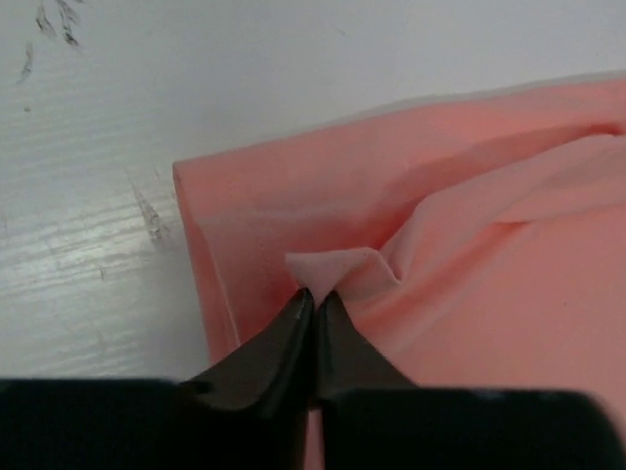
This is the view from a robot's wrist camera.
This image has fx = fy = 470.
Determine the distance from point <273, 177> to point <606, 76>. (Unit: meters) Approximately 0.195m.
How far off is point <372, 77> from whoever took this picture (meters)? Approximately 0.216m.
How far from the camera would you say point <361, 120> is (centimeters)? Approximately 21.2cm.
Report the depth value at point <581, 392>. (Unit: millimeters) Approximately 240mm.
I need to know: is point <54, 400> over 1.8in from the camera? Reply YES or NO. NO.
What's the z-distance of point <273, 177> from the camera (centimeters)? Approximately 19.7cm.
